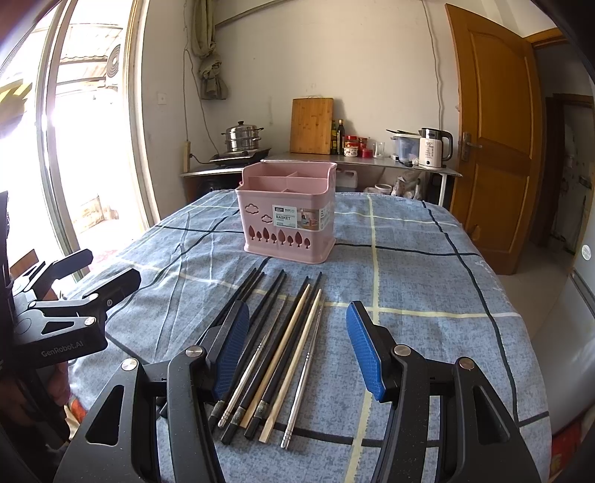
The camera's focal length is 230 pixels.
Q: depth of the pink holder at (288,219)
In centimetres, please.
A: It's roughly 33.7 centimeters from the lens.
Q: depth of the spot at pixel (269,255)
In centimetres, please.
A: It's roughly 37.9 centimeters from the lens.
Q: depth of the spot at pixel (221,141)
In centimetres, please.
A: It's roughly 178.5 centimeters from the lens.
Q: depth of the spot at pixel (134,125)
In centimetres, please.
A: It's roughly 102.8 centimeters from the lens.
